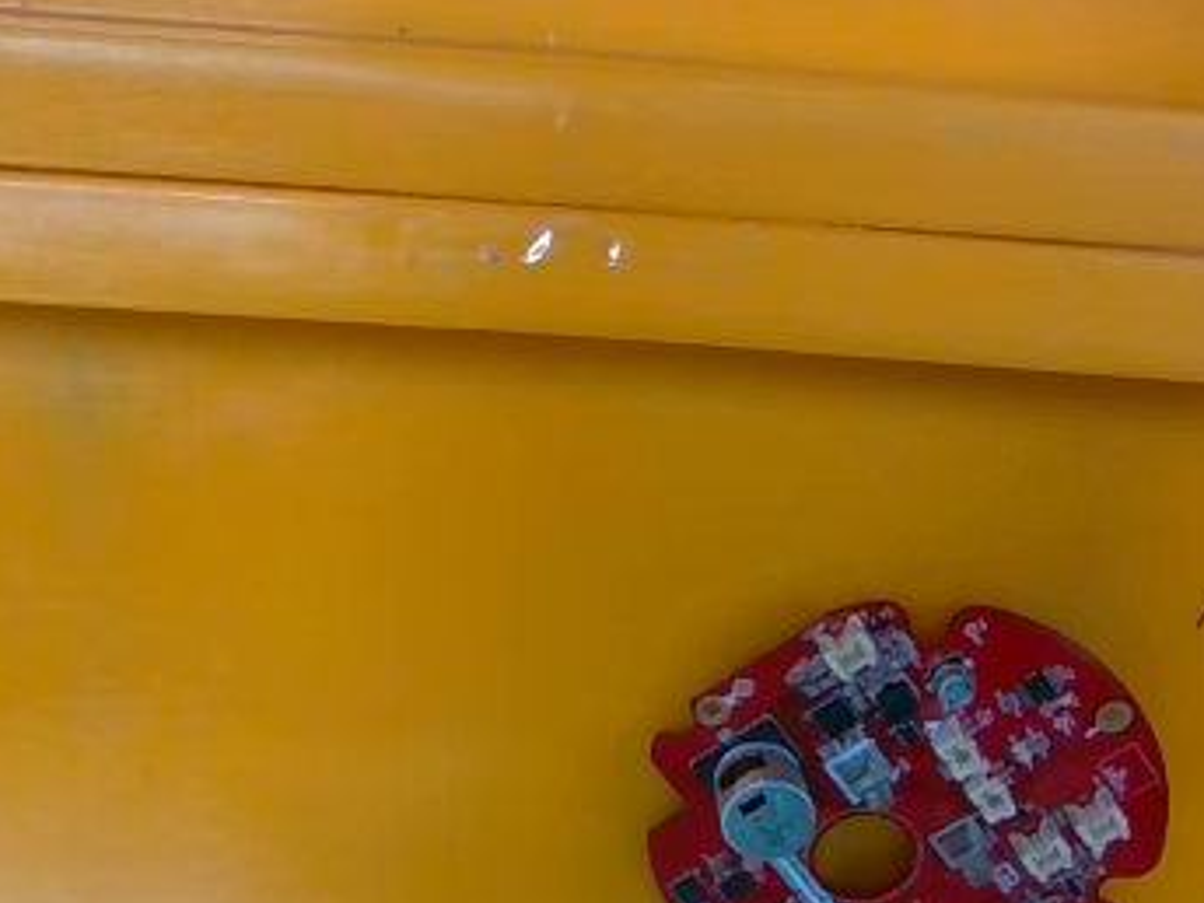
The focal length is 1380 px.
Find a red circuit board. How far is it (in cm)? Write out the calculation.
Position in the image: (1037, 778)
Endpoints: (666, 897), (1149, 729)
Span in pixels = √((1149 − 666)² + (897 − 729)²) = 511 px
Actual span ≈ 9.1 cm
Depth = focal length × actual span / span in pixels = 1380 × 9.1 / 511 = 24.6 cm
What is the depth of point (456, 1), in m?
0.211
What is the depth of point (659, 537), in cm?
24.0
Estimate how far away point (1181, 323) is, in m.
0.165
